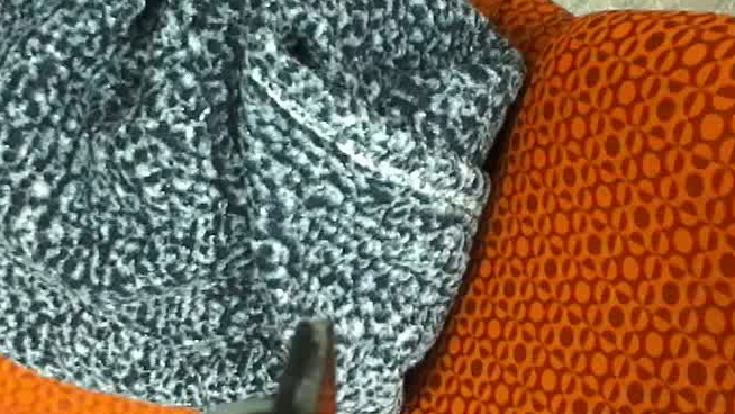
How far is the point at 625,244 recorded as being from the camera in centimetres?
44.2

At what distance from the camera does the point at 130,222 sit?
1.651 feet

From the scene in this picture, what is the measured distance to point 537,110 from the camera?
509 mm

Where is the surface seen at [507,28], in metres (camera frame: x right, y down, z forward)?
(0.109, -0.138, 0.644)

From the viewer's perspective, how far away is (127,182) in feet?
1.599

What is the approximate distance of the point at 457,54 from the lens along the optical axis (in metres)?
0.491

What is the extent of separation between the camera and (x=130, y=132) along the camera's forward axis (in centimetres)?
47.8

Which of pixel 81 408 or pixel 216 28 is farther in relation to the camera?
pixel 81 408

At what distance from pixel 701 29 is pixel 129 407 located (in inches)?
20.64

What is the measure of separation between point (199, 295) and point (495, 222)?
7.77 inches

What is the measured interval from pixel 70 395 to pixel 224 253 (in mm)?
272

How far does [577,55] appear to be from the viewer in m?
0.481

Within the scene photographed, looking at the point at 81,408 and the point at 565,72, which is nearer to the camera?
the point at 565,72

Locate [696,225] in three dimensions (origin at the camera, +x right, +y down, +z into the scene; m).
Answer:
(0.161, 0.009, 0.398)

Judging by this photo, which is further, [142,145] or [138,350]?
[138,350]

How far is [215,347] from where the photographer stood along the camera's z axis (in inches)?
22.00

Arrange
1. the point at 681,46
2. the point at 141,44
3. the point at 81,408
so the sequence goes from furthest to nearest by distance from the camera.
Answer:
the point at 81,408, the point at 141,44, the point at 681,46

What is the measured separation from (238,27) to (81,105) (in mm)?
127

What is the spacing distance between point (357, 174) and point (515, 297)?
0.140 m

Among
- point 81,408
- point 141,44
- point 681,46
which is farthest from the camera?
point 81,408

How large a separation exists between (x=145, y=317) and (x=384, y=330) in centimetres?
16.2

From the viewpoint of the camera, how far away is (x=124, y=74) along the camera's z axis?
51.1 cm

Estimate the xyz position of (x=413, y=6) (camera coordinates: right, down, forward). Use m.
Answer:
(0.027, -0.119, 0.496)
